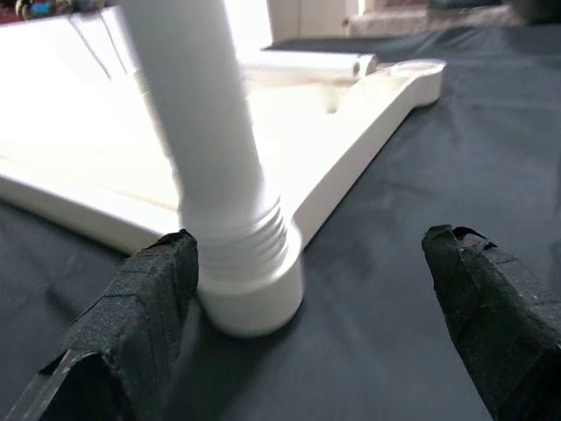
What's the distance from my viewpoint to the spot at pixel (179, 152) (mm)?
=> Around 128 mm
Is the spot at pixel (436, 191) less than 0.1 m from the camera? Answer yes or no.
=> No
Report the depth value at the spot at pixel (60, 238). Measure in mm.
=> Around 238 mm
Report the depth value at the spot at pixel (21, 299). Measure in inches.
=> Around 7.6 in
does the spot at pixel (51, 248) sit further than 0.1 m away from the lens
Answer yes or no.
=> Yes
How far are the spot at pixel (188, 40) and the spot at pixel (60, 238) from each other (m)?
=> Around 0.191 m
